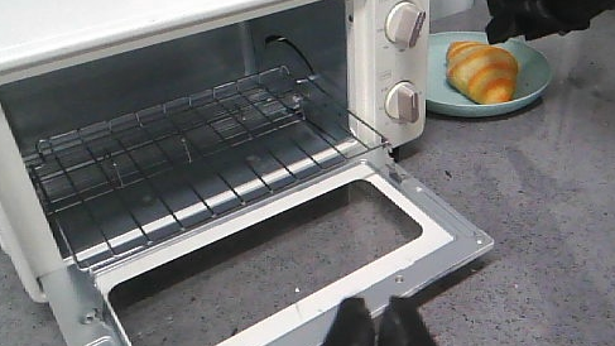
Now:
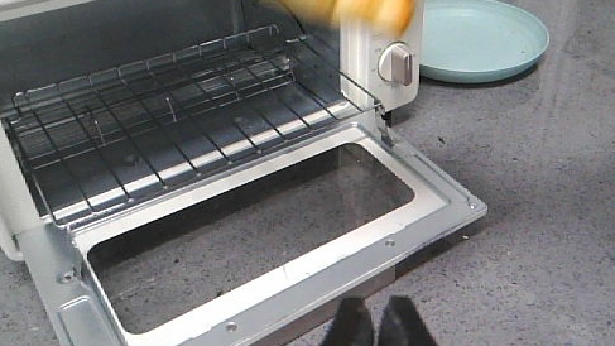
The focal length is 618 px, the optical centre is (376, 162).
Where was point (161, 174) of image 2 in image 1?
[177, 215]
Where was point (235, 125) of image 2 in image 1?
[247, 164]
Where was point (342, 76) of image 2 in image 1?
[350, 115]
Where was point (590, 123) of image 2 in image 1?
[594, 154]
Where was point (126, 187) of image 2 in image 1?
[144, 228]
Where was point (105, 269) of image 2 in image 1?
[124, 308]
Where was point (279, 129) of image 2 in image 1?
[290, 168]
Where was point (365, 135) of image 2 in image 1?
[373, 172]
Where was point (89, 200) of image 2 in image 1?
[109, 241]
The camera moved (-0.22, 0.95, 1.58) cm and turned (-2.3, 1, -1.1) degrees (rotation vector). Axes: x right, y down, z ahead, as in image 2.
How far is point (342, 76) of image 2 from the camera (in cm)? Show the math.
Same point in image 1: (350, 115)
Lens distortion: small
Without the rotation = (350, 115) rotated by (2.3, -1, 1.1) degrees = (340, 89)
Shift in y = 89 − 76 = 13 px
Pixels from centre = 89 − 162 = -73 px
Depth = (focal length × move down − pixels from centre × move ahead) / shift = (618 × 0.95 − (-73) × 1.58) / 13 = (587.1 − (-115.34)) / 13 = 702.44 / 13 = 54.0 cm
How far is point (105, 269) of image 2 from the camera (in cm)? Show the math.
Same point in image 1: (124, 308)
Lens distortion: small
Without the rotation = (124, 308) rotated by (2.3, -1, 1.1) degrees = (111, 278)
Shift in y = 278 − 269 = 9 px, too small to triangulate
Depth by eye ≈ 45.0 cm
